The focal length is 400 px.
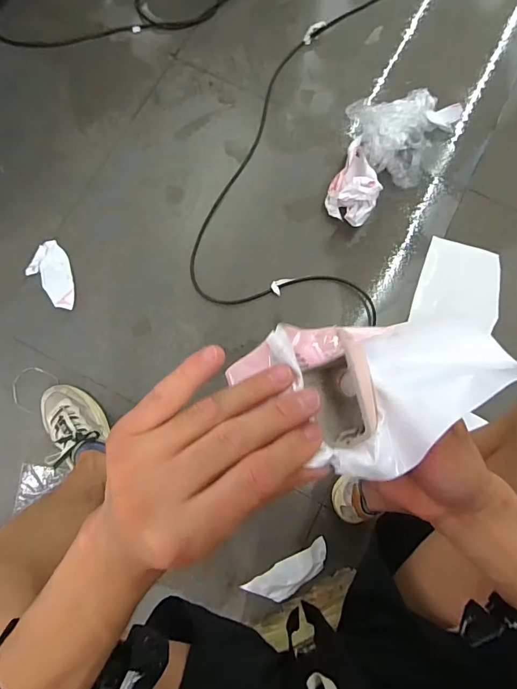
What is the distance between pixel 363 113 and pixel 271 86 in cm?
26.0

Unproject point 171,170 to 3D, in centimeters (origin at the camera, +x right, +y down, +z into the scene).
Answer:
(-20.7, -41.3, 94.3)

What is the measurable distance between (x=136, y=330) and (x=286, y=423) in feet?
2.38

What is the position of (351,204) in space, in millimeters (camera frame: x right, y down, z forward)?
(204, -307, 871)

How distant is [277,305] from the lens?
34.11 inches

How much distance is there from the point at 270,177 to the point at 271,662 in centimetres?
88.9

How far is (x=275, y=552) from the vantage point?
0.78 metres

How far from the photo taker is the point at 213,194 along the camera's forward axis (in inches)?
36.41

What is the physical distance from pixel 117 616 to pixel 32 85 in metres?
1.15

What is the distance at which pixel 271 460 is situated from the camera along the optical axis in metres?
0.18

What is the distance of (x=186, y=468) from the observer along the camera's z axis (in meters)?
0.18

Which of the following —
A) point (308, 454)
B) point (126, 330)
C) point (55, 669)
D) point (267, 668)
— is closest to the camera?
point (308, 454)

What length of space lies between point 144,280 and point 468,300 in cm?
72.0

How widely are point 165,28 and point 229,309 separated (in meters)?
0.77

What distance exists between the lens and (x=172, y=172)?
942mm

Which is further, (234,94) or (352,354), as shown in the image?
(234,94)

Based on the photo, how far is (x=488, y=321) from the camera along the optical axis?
85.7 cm

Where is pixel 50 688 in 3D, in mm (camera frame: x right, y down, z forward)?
(-120, 198, 229)

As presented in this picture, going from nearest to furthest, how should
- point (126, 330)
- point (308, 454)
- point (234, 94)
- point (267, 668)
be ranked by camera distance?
point (308, 454)
point (267, 668)
point (126, 330)
point (234, 94)

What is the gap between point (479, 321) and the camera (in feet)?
2.83

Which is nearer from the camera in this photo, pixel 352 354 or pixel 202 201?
pixel 352 354

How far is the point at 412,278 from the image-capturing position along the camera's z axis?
886mm

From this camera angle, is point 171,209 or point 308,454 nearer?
point 308,454
